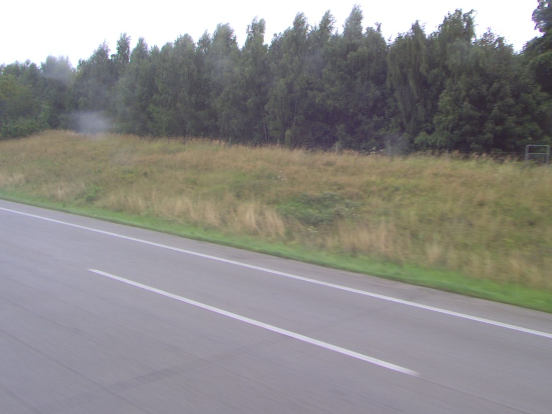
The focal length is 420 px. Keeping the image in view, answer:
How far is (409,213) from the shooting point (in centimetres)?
1709

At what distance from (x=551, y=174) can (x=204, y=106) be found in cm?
4029

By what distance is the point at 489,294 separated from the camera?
9.92 meters

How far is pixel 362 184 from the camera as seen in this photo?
2161cm

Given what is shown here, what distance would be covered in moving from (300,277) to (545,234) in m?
10.7

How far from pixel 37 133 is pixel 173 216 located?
43.1m

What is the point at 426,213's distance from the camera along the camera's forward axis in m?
17.1

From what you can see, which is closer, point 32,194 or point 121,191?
point 121,191

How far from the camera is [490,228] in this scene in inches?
610

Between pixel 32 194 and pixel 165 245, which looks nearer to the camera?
pixel 165 245

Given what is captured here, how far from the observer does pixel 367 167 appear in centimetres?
2474

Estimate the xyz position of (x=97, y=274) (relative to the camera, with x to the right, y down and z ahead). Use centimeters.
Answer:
(-300, 112, 757)

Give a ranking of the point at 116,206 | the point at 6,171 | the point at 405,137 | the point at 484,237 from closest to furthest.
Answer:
the point at 484,237
the point at 116,206
the point at 405,137
the point at 6,171

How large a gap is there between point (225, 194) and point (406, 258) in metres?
11.7

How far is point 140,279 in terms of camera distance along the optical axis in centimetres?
759

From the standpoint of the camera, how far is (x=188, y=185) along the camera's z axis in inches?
1049

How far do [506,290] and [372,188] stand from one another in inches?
436

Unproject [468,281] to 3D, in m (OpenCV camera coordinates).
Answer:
(5.23, 1.95, 10.98)

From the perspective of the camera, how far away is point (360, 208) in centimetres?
1899

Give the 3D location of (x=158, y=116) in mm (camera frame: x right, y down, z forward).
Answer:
(-13129, -9919, 49952)

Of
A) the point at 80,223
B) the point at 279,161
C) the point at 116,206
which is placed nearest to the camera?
the point at 80,223

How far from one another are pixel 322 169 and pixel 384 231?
10508 mm

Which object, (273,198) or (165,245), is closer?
(165,245)
